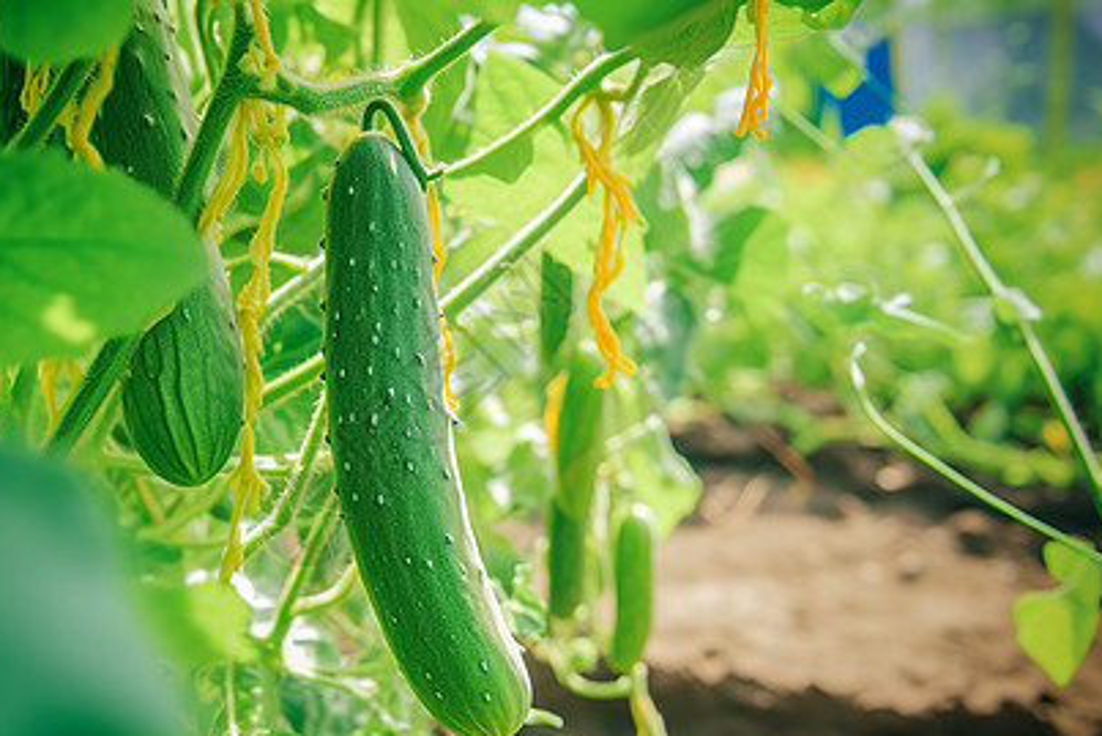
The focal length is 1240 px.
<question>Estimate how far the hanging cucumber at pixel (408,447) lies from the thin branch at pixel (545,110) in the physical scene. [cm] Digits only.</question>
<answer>13.3</answer>
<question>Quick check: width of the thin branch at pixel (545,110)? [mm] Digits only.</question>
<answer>6</answer>
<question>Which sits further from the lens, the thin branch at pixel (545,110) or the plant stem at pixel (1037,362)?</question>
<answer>plant stem</answer>
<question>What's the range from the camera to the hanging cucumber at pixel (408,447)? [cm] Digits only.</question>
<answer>34.7</answer>
